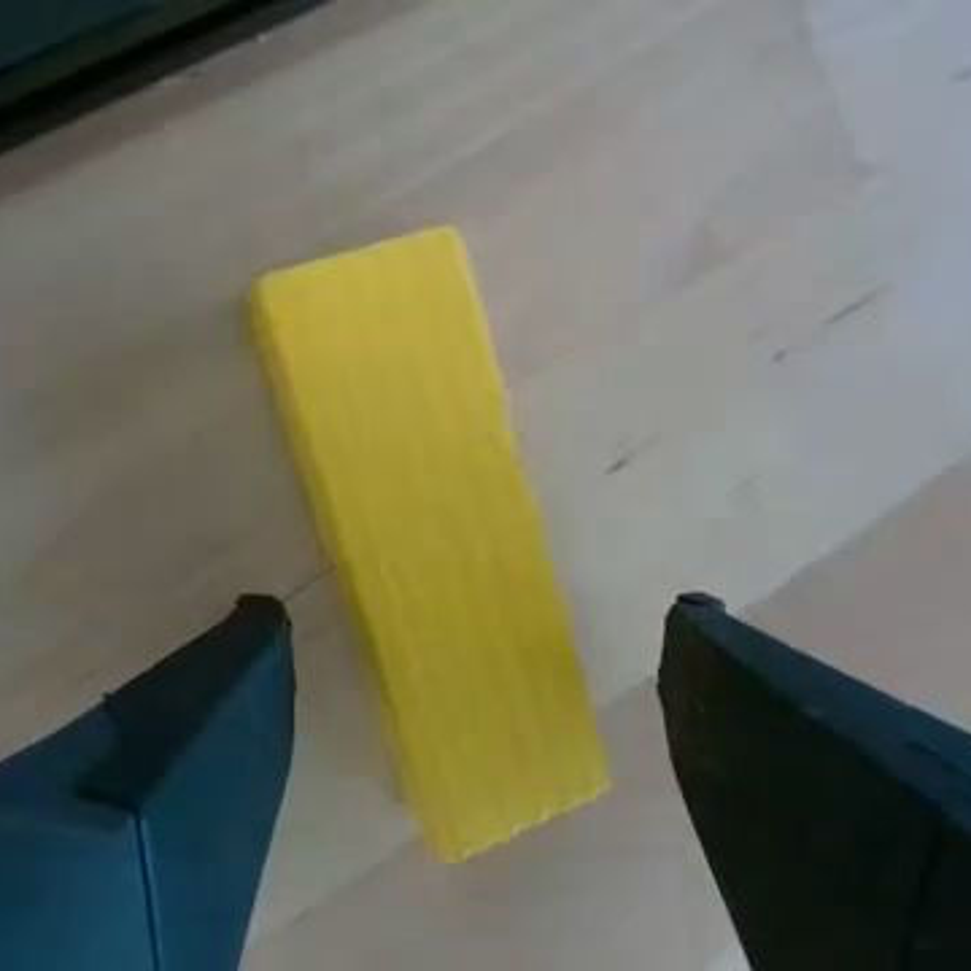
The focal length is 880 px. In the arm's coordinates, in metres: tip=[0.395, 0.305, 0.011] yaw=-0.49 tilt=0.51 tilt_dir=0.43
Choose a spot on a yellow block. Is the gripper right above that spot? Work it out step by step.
Yellow block: pixel (370, 327)
Where the gripper would land: (469, 647)
Offset right in the picture ≈ -0.016 m
Offset up in the picture ≈ 0.037 m
Picture right, in the arm's axes = (cos(yaw), sin(yaw)) = (cos(-0.49), sin(-0.49)) = (0.882, -0.471)
Picture up, in the arm's axes = (-sin(yaw), cos(yaw)) = (0.471, 0.882)
Move = offset right × picture right + offset up × picture up = -0.016 × (0.882, -0.471) + 0.037 × (0.471, 0.882) = (0.003, 0.040) m
New position = tip + move = (0.395, 0.305) + (0.003, 0.040) = (0.398, 0.345) m
Length of the move = √(0.003² + 0.040²) = 0.040 m
Lined up (within 0.02 m)? 0.040 ≥ 0.02, so no
